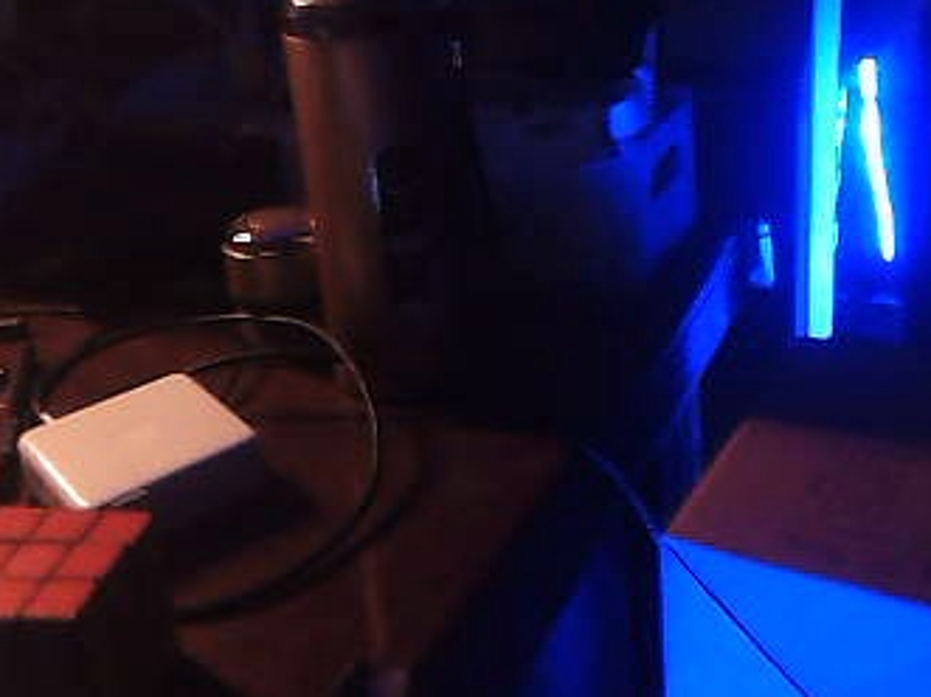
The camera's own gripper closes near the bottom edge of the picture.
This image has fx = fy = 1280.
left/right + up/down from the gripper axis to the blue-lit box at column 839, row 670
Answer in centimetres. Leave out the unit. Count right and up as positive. 11.5, -27.9
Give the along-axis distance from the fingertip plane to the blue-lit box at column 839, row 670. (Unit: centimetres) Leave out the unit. 22.0
